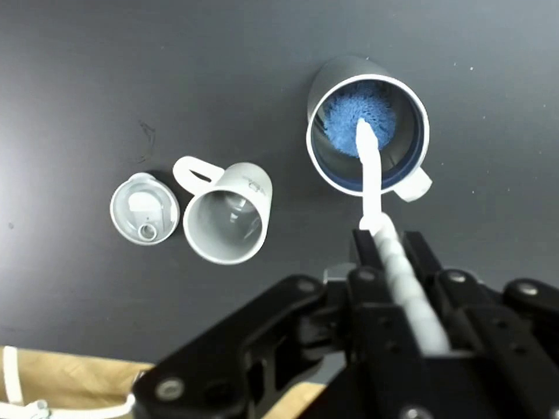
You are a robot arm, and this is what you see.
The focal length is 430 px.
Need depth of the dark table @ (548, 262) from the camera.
The depth is 56.2 centimeters.
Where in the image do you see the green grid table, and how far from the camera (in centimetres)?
I can't tell, because I don't see any green grid table.
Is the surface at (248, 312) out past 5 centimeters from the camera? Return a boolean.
True
